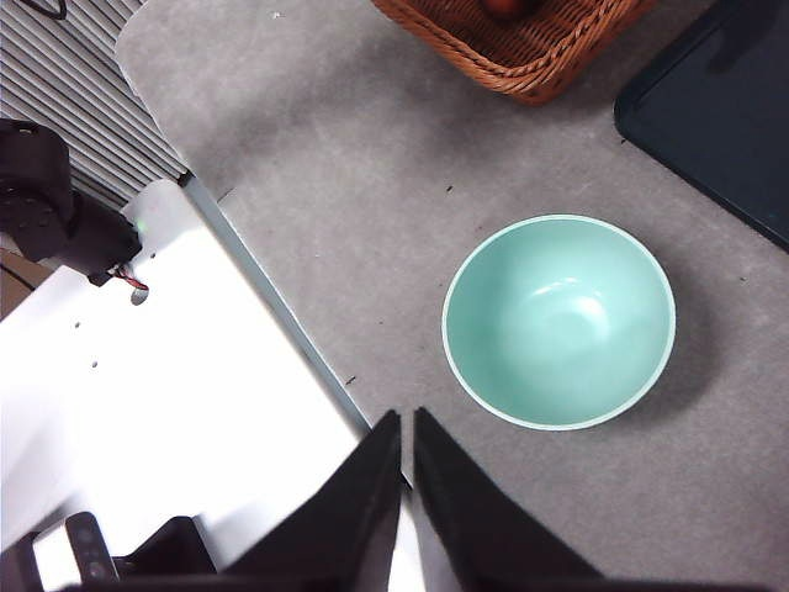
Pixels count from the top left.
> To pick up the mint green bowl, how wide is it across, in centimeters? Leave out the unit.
11.7
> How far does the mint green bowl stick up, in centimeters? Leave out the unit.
5.7
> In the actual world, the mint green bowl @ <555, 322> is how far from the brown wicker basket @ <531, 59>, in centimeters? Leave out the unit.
20.6
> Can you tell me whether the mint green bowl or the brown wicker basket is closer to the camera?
mint green bowl
